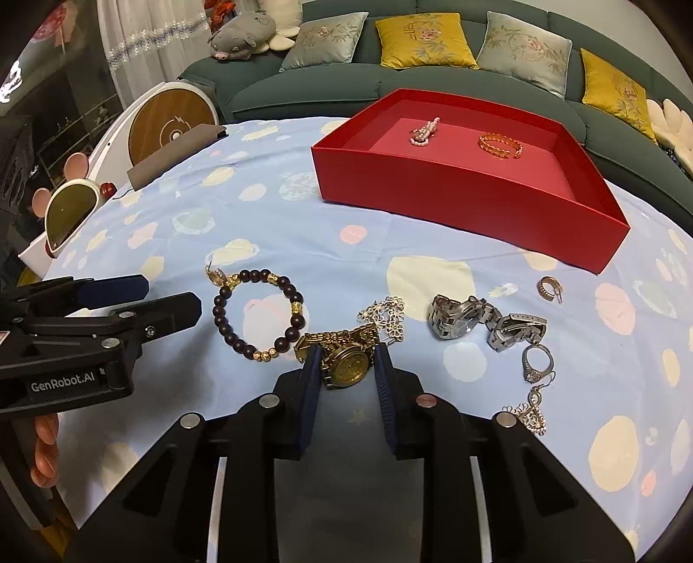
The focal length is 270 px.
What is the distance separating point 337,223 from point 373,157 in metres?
0.06

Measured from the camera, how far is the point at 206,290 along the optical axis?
0.552ft

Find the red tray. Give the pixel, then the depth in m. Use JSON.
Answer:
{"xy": [455, 204], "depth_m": 0.161}

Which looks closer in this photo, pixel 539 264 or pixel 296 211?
pixel 539 264

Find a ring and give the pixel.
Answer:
(537, 360)

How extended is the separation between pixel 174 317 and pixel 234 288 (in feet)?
0.20

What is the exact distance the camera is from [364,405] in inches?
4.43

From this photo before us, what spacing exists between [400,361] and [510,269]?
0.307ft

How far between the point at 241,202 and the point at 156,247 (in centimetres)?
9.8

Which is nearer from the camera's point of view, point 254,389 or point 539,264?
point 254,389

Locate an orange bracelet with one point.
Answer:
[498,145]

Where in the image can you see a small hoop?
[549, 288]

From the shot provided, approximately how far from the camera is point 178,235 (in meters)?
0.22

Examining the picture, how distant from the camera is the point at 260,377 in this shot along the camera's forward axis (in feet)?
0.41

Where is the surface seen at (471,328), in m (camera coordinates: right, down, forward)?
(0.065, 0.025, 0.128)

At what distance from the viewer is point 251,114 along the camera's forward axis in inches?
36.87

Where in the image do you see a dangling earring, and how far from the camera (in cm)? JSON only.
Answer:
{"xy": [531, 412], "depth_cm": 9.5}

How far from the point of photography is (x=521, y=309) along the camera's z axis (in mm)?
130

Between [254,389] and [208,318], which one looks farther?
[208,318]

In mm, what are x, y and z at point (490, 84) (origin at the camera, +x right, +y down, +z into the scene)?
(469, -644, 599)

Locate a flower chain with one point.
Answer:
[386, 314]

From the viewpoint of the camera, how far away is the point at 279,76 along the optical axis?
0.90 metres

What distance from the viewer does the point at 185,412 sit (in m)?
0.12
